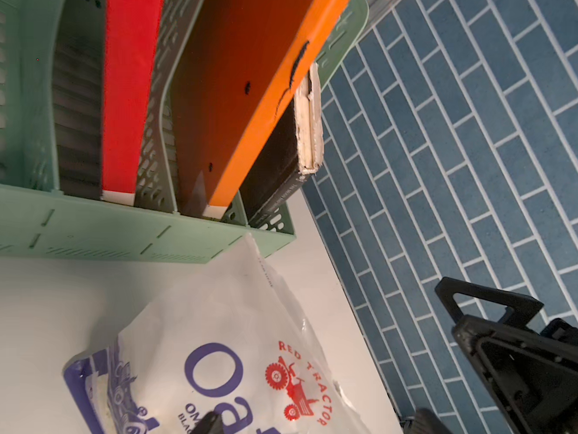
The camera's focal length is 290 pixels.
**Question:** tool tip to the worn dark-spined book, distance please
(Unit: inches)
**Answer:** Approximately 7.3 inches.

**Question:** tool tip to the orange folder, distance please
(Unit: inches)
**Answer:** Approximately 7.9 inches.

